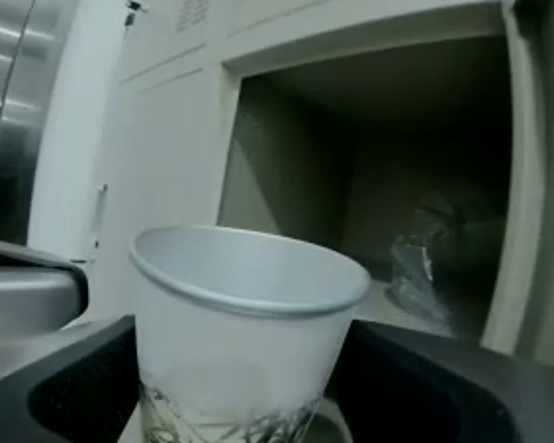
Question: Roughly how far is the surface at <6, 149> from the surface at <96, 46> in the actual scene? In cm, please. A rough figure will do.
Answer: Roughly 26 centimeters.

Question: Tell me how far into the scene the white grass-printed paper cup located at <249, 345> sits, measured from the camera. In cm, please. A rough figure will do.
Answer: Depth: 6 centimeters.

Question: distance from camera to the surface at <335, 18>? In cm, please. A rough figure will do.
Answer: The camera is 19 centimeters from the surface at <335, 18>.

